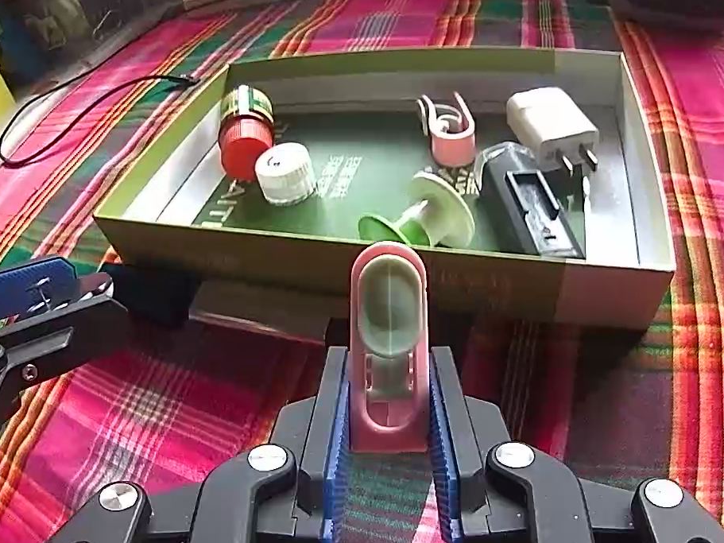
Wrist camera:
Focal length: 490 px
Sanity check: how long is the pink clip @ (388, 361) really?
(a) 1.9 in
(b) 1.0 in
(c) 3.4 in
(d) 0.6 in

(a) 1.9 in

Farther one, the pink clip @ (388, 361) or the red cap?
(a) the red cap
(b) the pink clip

(a) the red cap

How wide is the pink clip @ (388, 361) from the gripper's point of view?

0.7 in

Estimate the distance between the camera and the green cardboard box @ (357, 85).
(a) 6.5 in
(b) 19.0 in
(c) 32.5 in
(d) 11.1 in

(d) 11.1 in

